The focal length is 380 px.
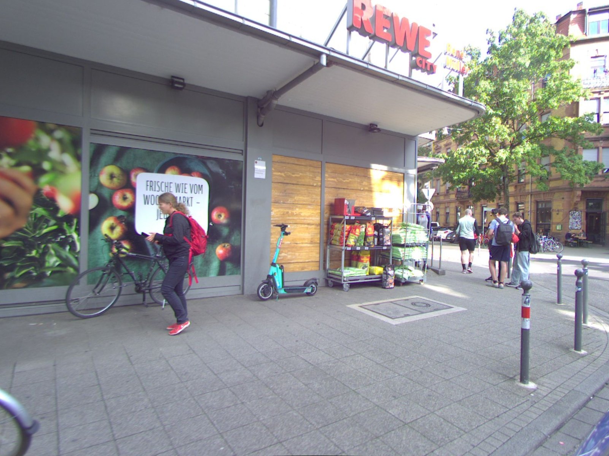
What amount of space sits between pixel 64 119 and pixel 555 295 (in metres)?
9.15

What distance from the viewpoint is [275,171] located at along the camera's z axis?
7.03 meters

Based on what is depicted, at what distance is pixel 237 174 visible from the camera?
6.56m

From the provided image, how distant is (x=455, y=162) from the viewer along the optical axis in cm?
2955

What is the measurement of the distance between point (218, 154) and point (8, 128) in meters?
2.75

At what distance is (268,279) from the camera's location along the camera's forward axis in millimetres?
6158

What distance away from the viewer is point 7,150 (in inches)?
194

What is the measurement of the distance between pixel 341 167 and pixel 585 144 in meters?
26.6

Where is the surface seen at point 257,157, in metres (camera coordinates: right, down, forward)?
(-0.83, -1.20, 6.72)

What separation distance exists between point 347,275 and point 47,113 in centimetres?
533

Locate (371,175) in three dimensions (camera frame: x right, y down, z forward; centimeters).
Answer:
(151, -114, 839)

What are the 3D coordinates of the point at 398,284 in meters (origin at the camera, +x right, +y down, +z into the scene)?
(2.02, 1.16, 8.05)

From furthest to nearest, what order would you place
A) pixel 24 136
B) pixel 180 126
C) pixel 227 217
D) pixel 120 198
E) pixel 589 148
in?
pixel 589 148 → pixel 227 217 → pixel 180 126 → pixel 120 198 → pixel 24 136

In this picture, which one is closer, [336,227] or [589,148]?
[336,227]

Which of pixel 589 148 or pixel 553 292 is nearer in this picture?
pixel 553 292

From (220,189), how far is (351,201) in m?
2.62

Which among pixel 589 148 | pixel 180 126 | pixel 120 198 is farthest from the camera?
pixel 589 148

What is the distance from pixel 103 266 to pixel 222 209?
208 centimetres

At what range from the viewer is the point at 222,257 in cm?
650

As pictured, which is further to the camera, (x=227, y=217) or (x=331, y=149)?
(x=331, y=149)

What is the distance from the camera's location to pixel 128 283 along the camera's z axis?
5.30 m

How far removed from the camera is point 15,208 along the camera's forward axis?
4990mm

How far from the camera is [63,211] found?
5.27m
